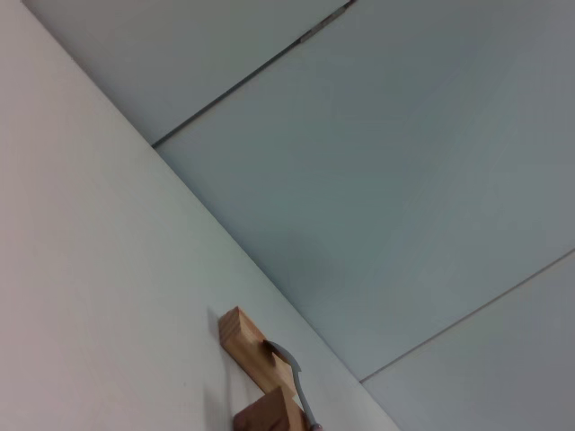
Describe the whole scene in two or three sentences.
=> The view is tilted, showing a mostly empty pale surface that meets plain grey panels separated by thin seams. Near the bottom are light brown wooden pieces with blocky shapes, one of them cut off by the edge of the photo. A thin, curved dark grey object overlaps them.
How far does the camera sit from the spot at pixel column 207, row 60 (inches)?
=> 18.1 inches
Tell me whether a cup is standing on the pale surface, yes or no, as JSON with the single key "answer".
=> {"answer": "no"}
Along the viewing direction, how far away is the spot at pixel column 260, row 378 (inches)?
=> 13.0 inches
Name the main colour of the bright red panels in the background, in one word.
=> Grey
